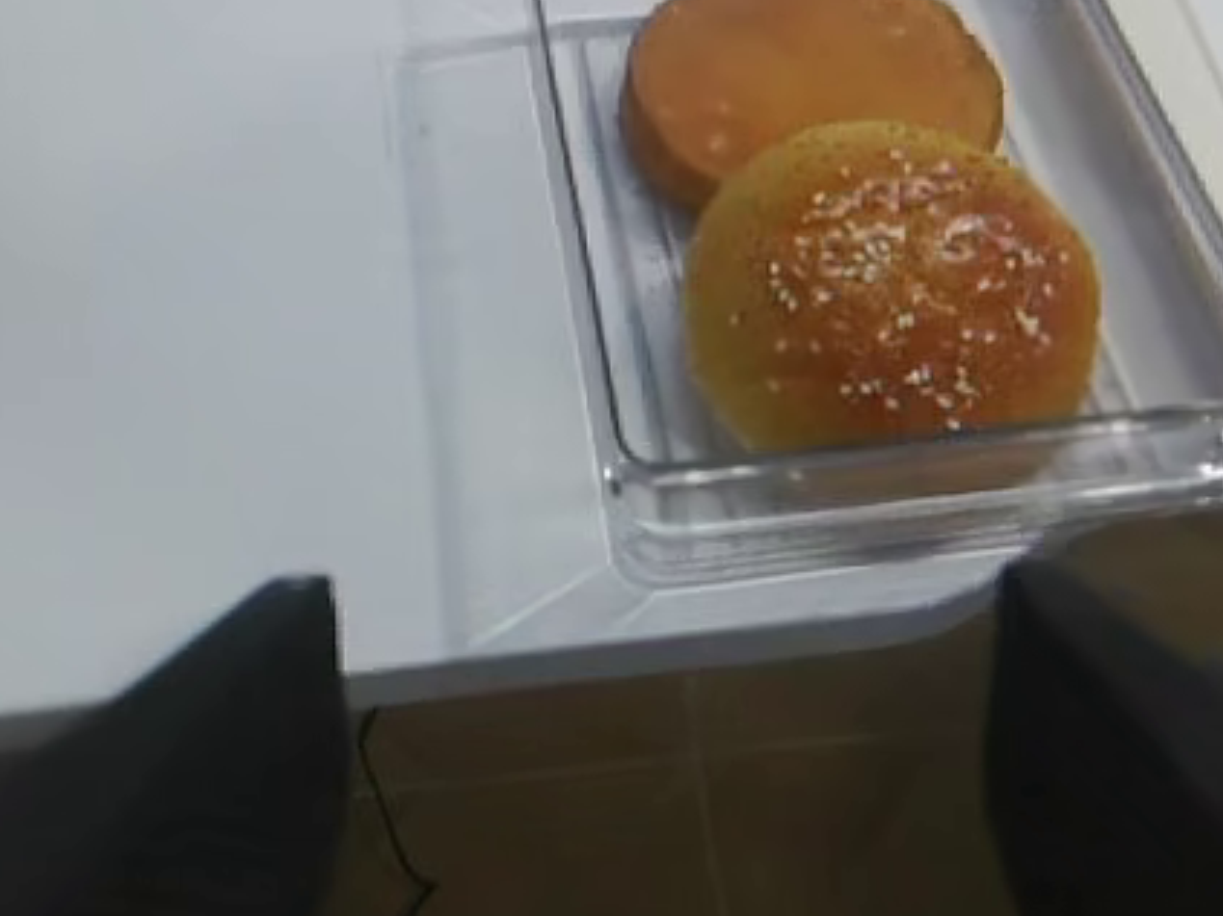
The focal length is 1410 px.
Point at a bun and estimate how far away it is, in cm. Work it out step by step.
Location: (756, 56)
Edge pixels: (623, 109), (971, 36)
Apparent size = √((971 - 623)² + (109 - 36)²) = 356 px
Physical size ≈ 9.3 cm
Depth = focal length × physical size / apparent size = 1410 × 9.3 / 356 = 36.8 cm
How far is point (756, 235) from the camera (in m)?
0.296
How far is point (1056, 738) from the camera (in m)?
0.104
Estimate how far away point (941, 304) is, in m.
0.289
